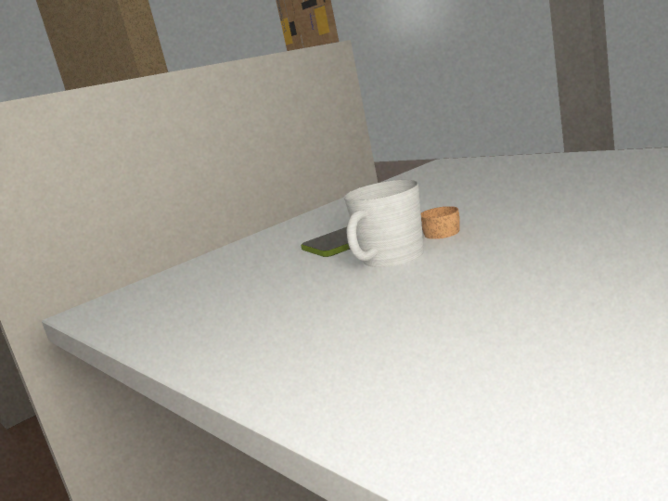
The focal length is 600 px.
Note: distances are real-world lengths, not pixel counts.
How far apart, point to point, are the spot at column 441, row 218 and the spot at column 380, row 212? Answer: ~103 mm
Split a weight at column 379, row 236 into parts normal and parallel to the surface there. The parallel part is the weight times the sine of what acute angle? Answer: ~85°
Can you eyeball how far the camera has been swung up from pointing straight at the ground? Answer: ~74°
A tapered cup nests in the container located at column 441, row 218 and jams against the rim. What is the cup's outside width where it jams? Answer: ~44 mm
